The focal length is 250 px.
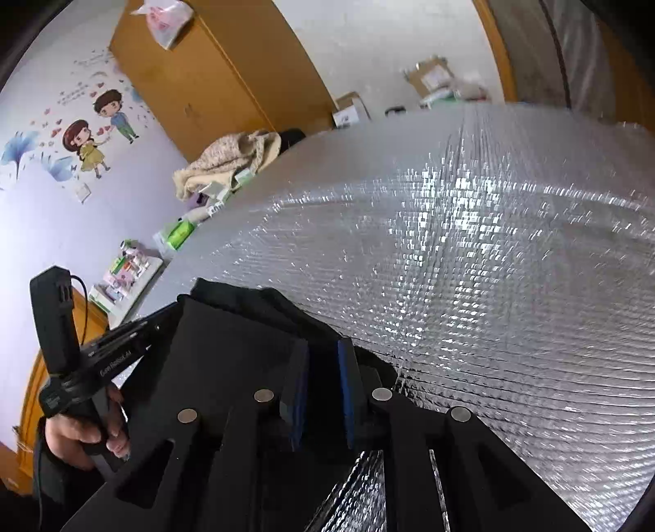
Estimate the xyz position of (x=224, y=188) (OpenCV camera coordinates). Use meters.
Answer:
(-0.354, -0.322, 0.784)

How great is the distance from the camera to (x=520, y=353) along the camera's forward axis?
99mm

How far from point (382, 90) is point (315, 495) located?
1499 millimetres

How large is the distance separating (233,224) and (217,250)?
0.184 ft

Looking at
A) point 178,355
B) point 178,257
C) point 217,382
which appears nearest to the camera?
point 217,382

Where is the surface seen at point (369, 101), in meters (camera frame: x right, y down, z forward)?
(0.236, -1.001, 1.133)

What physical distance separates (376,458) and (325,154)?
0.429 meters

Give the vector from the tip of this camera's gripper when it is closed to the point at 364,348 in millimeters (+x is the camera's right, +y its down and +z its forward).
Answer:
(21, 2, 14)

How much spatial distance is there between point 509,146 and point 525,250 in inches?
6.69

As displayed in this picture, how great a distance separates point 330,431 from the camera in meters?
0.118

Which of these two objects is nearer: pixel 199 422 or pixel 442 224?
pixel 199 422

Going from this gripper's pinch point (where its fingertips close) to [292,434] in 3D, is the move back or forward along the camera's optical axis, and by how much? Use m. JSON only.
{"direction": "back", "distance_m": 0.065}

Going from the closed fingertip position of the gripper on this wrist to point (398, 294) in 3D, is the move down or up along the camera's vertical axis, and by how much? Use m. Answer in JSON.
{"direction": "up", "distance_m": 0.029}

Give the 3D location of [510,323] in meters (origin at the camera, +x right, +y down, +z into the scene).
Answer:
(0.101, 0.023, 0.111)

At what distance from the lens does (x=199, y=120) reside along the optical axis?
1.006m

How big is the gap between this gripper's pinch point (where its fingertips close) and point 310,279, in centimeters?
8.8

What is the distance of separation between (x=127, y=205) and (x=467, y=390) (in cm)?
168.6

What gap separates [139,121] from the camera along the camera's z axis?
102.2cm

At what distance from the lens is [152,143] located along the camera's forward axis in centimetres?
113.9

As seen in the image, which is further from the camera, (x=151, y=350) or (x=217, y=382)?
(x=151, y=350)

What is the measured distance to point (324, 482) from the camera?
0.334ft

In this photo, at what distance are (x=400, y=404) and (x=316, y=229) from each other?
202mm

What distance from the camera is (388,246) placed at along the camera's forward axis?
0.626 ft

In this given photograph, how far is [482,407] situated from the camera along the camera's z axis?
95 millimetres

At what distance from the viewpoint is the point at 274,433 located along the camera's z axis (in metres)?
0.064

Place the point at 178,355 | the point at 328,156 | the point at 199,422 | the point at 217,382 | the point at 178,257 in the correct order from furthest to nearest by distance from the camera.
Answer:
the point at 178,257 → the point at 328,156 → the point at 178,355 → the point at 217,382 → the point at 199,422

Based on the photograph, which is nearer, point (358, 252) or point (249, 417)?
point (249, 417)
